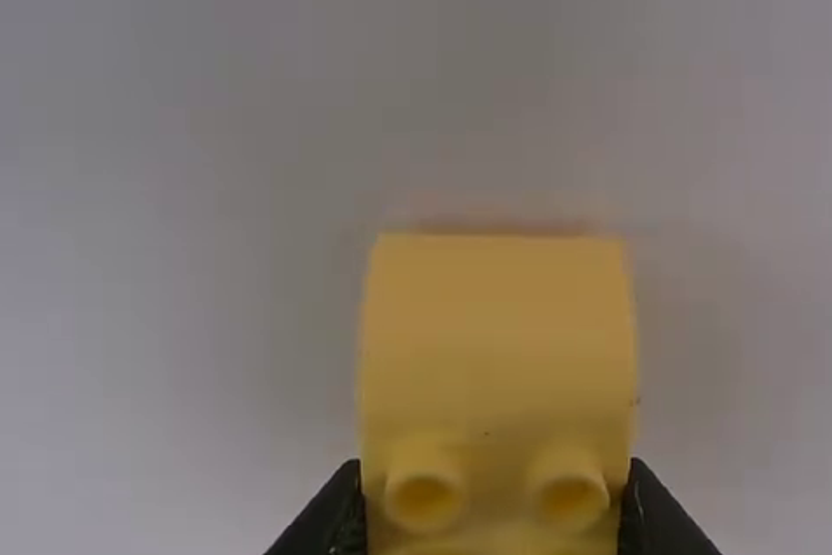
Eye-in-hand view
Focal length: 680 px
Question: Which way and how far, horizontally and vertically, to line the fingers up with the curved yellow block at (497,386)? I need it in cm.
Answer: 0.2 cm to the right and 2.3 cm up.

